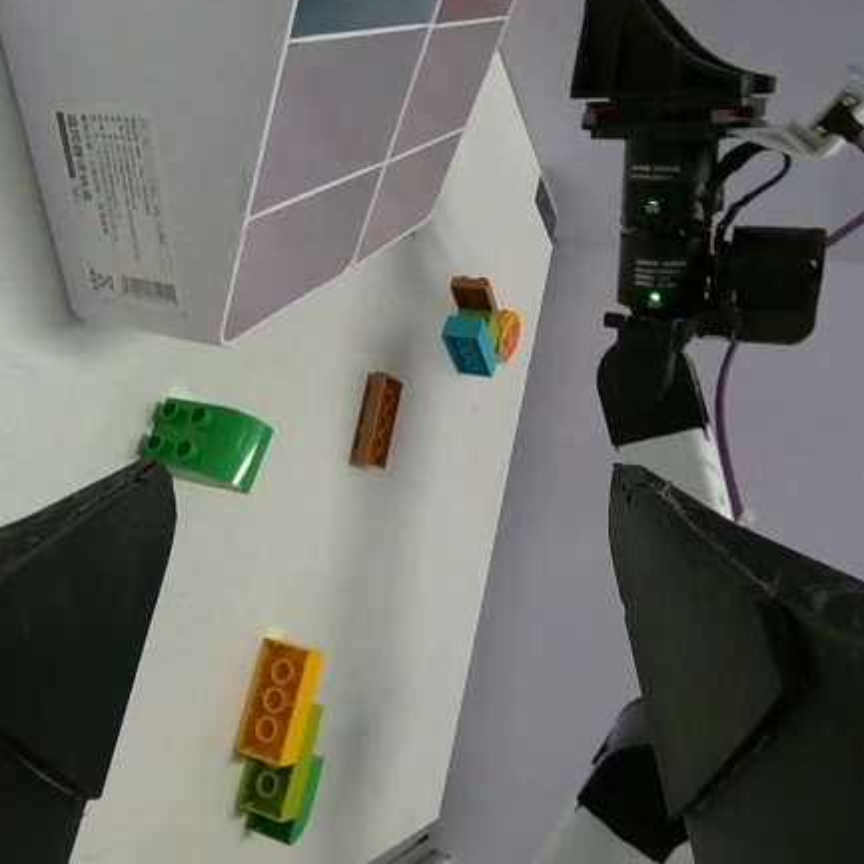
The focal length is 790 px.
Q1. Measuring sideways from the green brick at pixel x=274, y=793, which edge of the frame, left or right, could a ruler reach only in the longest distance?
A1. right

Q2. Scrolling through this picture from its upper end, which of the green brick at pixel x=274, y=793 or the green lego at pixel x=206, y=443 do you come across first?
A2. the green lego

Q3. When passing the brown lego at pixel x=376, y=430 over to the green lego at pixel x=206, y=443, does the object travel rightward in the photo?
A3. no

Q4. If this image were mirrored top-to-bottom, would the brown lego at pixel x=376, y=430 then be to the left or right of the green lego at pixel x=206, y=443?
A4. right

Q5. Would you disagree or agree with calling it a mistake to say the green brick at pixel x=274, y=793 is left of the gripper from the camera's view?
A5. disagree

